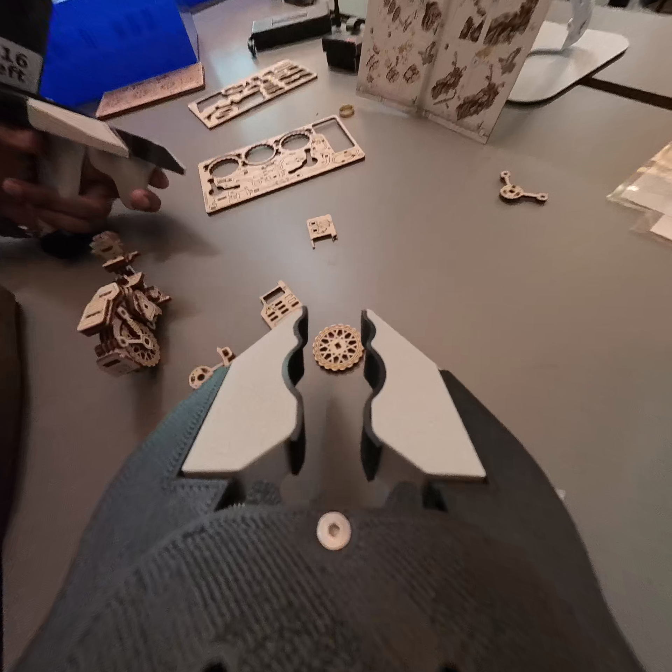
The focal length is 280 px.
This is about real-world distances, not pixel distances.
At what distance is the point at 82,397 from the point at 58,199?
0.557 feet

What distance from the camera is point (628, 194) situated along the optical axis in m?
0.207

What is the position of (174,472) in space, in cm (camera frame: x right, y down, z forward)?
(-3.6, 3.0, 6.3)

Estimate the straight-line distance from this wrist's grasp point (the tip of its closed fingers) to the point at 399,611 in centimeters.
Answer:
12.4

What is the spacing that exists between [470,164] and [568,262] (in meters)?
0.126

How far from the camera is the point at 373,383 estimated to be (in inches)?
4.37

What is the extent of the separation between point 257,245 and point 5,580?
25.2 cm

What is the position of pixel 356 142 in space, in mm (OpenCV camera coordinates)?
(21, -203, 296)

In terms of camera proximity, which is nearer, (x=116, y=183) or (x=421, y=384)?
(x=421, y=384)

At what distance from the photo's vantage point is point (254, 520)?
0.167ft

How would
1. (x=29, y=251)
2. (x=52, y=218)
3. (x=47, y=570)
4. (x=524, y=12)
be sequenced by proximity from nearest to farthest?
(x=47, y=570)
(x=524, y=12)
(x=52, y=218)
(x=29, y=251)

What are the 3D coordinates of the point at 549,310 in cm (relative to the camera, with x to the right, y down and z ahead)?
(13.3, -1.6, 17.6)

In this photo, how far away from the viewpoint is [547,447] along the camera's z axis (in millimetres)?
141

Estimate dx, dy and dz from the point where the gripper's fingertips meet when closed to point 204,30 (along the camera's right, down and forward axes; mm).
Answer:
(-261, -590, 406)

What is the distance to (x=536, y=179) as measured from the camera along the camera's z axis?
0.231 m

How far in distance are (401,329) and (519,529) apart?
0.452 ft

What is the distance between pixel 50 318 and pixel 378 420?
0.303m

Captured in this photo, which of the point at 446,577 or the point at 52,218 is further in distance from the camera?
the point at 52,218

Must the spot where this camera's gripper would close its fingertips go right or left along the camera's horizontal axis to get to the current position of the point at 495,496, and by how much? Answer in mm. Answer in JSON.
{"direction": "right", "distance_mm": 33}

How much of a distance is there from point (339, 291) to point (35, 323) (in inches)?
10.22

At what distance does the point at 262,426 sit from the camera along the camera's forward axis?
0.241 feet

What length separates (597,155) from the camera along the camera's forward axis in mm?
233

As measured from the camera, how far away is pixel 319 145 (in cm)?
29.7

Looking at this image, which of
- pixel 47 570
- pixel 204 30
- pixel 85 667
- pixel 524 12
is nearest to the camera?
pixel 85 667

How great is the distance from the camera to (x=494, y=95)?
0.793 ft

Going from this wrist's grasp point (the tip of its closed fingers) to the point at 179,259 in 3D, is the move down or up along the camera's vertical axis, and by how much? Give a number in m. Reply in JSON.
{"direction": "up", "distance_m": 0.054}

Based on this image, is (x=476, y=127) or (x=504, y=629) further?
(x=476, y=127)
